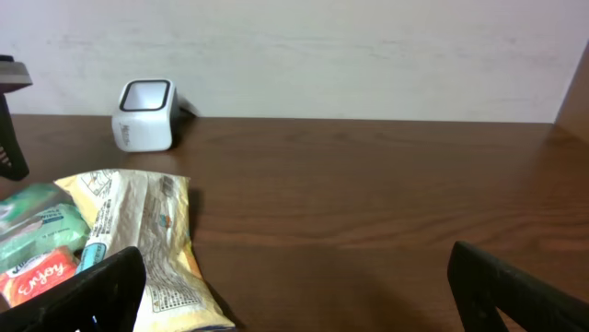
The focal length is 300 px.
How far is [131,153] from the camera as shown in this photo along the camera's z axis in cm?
47.7

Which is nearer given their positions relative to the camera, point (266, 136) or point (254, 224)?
point (254, 224)

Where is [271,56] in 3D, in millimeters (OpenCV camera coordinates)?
(-37, -194, 536)

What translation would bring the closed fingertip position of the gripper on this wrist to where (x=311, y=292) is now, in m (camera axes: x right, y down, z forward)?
(0.018, 0.079, 0.171)

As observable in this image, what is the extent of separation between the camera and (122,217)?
0.808 feet

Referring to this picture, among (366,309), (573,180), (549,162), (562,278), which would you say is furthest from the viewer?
(549,162)

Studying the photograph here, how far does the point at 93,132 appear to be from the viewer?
54.0 centimetres

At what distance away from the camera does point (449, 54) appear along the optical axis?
52.5 cm

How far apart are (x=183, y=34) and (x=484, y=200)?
53.3 cm

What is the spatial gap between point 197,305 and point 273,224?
139 mm

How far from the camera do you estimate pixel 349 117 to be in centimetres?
59.1

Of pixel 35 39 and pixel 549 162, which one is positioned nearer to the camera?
pixel 549 162

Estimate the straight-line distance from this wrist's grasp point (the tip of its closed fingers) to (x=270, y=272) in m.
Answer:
0.20

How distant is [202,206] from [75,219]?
12.8 centimetres

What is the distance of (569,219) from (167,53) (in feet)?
2.10

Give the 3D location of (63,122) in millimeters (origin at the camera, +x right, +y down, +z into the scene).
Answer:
(-446, -83, 579)

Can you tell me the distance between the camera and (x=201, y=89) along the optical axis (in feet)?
1.87

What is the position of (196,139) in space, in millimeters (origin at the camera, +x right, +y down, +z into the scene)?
(-165, -43, 517)

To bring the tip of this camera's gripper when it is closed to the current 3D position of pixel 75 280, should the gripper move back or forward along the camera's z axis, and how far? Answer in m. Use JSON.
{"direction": "back", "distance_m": 0.025}

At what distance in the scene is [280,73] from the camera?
551mm

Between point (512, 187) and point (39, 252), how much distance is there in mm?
547

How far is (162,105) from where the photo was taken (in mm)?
469

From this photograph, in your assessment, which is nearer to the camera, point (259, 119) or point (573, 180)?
point (573, 180)

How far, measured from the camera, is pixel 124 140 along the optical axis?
0.46 metres

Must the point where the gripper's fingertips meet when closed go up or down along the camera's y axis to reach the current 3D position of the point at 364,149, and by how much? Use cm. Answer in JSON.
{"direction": "up", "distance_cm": 5.9}

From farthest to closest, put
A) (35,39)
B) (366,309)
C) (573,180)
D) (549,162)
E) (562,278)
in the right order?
(35,39)
(549,162)
(573,180)
(562,278)
(366,309)

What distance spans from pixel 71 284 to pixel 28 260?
0.26 meters
